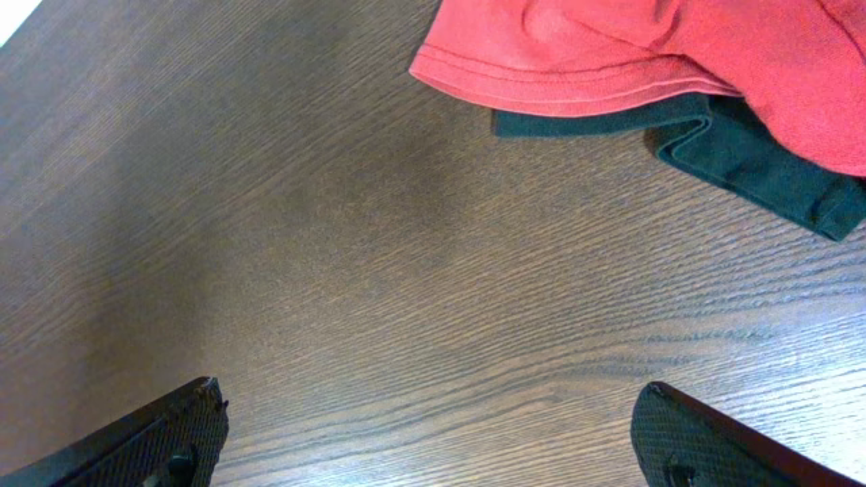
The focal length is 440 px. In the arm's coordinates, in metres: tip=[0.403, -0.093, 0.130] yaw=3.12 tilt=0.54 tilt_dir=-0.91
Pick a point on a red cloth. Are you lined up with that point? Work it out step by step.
Red cloth: at (560, 58)
Where the gripper would land: (527, 305)
Offset right in the image ≈ 0.016 m
Offset up in the image ≈ 0.120 m
Image right, in the arm's axes = (cos(yaw), sin(yaw)) = (cos(3.12), sin(3.12)) = (-1.000, 0.022)
Image up, in the arm's axes = (-sin(yaw), cos(yaw)) = (-0.022, -1.000)
Move = offset right * image right + offset up * image up = 0.016 * (-1.000, 0.022) + 0.120 * (-0.022, -1.000) = (-0.019, -0.120) m
Goal = tip + move = (0.403, -0.093) + (-0.019, -0.120) = (0.384, -0.213) m
Length of the move = sqrt((-0.019)^2 + (-0.120)^2) = 0.121 m
Lined up (within 0.02 m)? 0.121 >= 0.02, so no
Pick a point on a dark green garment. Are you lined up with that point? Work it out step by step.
Dark green garment: at (711, 137)
Where the gripper would land: (527, 305)
Offset right in the image ≈ 0.079 m
Offset up in the image ≈ 0.079 m
Image right, in the arm's axes = (cos(yaw), sin(yaw)) = (cos(3.12), sin(3.12)) = (-1.000, 0.022)
Image up, in the arm's axes = (-sin(yaw), cos(yaw)) = (-0.022, -1.000)
Move = offset right * image right + offset up * image up = 0.079 * (-1.000, 0.022) + 0.079 * (-0.022, -1.000) = (-0.081, -0.077) m
Goal = tip + move = (0.403, -0.093) + (-0.081, -0.077) = (0.322, -0.170) m
Length of the move = sqrt((-0.081)^2 + (-0.077)^2) = 0.112 m
Lined up (within 0.02 m)? 0.112 >= 0.02, so no
